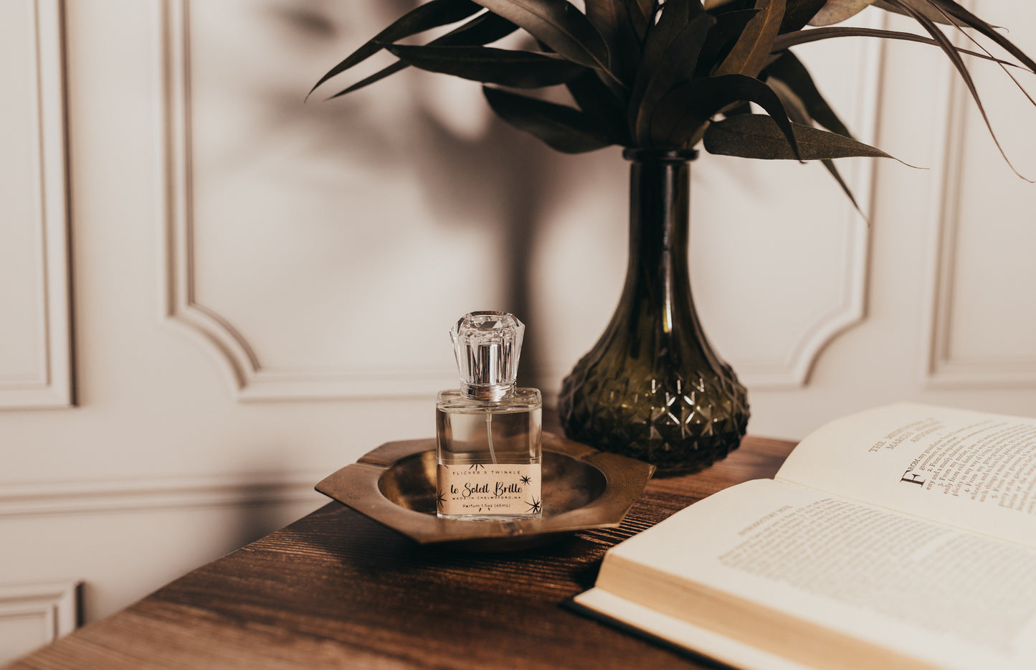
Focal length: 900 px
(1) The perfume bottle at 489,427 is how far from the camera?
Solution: Estimated at 42.6 cm.
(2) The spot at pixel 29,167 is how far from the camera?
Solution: Estimated at 59.7 cm.
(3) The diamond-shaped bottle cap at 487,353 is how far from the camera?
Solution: Estimated at 43.8 cm.
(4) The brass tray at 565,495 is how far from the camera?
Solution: Estimated at 46.9 cm.
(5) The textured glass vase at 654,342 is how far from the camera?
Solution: Estimated at 51.9 cm.
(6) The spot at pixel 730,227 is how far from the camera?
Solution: Estimated at 71.6 cm.
